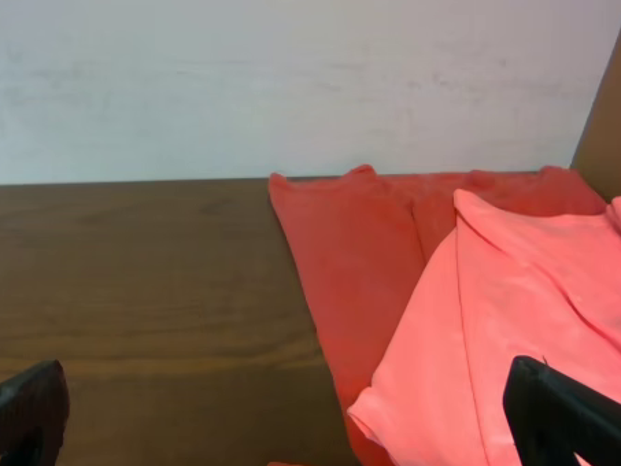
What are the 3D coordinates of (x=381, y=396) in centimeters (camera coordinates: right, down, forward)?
(4.5, 10.5, 28.9)

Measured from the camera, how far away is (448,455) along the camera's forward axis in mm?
261

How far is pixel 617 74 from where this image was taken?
2.012 feet

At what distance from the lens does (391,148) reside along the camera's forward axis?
624 mm

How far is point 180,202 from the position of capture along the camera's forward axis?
531mm

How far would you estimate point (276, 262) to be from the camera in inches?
17.11

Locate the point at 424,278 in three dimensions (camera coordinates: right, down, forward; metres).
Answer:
(0.100, 0.041, 0.402)

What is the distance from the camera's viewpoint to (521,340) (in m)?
0.341

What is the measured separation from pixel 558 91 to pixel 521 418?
661 millimetres

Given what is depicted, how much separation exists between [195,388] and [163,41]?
0.398 meters

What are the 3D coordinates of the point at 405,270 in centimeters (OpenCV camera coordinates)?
(8.7, 3.5, 42.1)

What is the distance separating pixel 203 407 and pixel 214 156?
0.369m

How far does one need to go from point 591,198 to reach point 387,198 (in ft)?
0.841

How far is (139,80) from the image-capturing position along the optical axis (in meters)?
0.517

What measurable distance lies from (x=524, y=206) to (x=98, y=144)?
53.2 cm

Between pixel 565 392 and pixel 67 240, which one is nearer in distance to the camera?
pixel 565 392

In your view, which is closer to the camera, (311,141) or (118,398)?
(118,398)

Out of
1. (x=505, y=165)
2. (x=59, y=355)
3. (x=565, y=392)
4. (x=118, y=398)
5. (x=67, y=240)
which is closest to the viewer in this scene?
(x=565, y=392)

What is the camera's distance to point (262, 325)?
0.356 meters

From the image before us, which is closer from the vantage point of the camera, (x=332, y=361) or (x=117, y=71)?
(x=332, y=361)

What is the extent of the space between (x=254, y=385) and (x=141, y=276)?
0.540 ft

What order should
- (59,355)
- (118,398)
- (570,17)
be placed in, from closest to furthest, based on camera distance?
1. (118,398)
2. (59,355)
3. (570,17)

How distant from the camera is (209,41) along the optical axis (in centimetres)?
51.3
